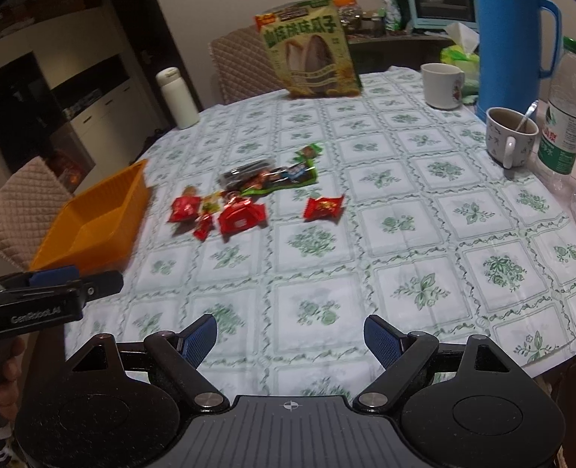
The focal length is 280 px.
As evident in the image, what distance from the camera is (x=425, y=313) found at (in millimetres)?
223

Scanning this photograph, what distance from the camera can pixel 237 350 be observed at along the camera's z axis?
9.69 inches

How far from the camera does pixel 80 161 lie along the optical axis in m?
1.865

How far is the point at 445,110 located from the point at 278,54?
387 millimetres

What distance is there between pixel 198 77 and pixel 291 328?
160.2cm

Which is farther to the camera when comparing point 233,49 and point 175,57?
point 175,57

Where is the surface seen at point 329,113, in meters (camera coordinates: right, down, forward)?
(0.086, -0.251, 0.543)

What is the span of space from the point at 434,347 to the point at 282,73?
67.7 centimetres

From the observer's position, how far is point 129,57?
2.367 m

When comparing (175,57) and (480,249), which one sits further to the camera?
(175,57)

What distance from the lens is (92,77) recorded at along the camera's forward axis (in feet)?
6.409

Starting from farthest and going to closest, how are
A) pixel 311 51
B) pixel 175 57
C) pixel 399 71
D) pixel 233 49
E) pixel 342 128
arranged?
pixel 175 57 > pixel 233 49 > pixel 399 71 > pixel 311 51 > pixel 342 128

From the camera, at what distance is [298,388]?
20.8 centimetres

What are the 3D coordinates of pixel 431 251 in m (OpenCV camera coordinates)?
(0.148, 0.017, 0.263)

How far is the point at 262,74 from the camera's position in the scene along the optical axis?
1.191 m

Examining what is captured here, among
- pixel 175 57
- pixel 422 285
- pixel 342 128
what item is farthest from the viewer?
pixel 175 57

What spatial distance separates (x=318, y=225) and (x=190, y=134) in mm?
508

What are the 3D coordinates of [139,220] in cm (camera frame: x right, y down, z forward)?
(-25.9, -2.6, 44.1)

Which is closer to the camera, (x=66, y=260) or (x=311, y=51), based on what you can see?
(x=66, y=260)

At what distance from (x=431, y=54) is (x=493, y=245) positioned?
1.258m

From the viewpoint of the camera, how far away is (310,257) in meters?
0.301

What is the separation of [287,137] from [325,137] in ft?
0.251

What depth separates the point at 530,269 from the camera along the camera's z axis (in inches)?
8.26
